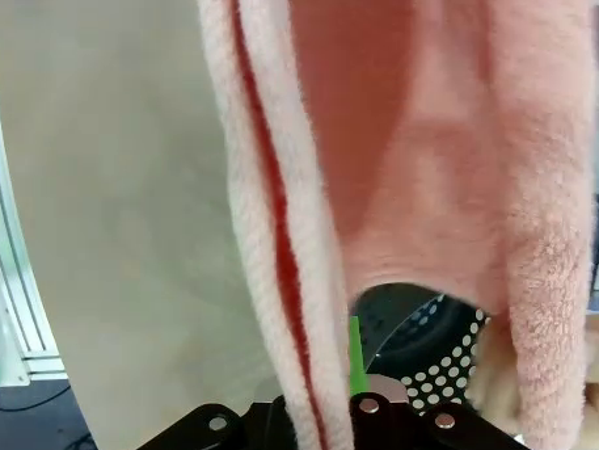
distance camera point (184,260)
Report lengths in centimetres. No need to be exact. 52
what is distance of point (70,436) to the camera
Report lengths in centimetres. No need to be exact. 161
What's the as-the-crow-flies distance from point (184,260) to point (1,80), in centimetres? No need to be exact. 29
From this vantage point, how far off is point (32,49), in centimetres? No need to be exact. 42
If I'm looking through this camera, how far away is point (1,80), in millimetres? 421
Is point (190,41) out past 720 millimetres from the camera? nope
